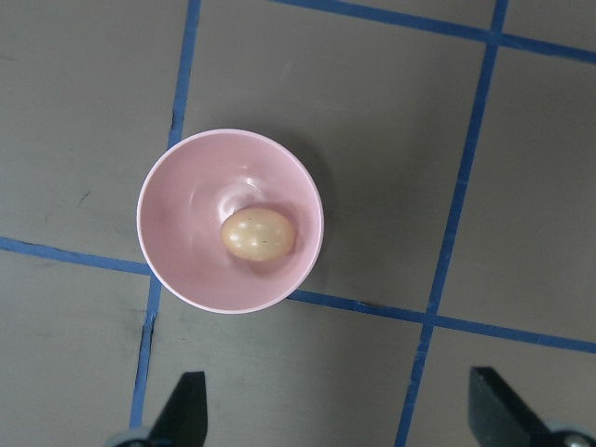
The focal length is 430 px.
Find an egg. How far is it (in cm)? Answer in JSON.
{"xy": [259, 235], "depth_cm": 32.9}
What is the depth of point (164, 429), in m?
0.111
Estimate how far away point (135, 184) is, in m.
0.363
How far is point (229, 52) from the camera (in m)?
0.348
